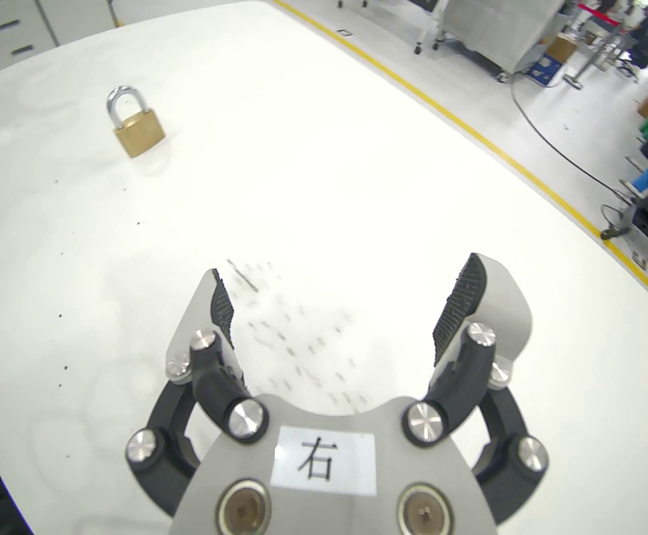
- Which has the larger distance to the camera, the spot at (567, 79) or the spot at (82, 321)?
- Looks like the spot at (567, 79).
- Which has the larger distance to the camera, the spot at (339, 170) or the spot at (109, 338)?
- Looks like the spot at (339, 170).
- Which has the larger distance to the camera, the spot at (147, 360) or the spot at (183, 175)?
- Looks like the spot at (183, 175).
- Measure the straight-line distance from the spot at (82, 321) to the spot at (339, 170). Answer in cm.
- 26.8 cm or so.
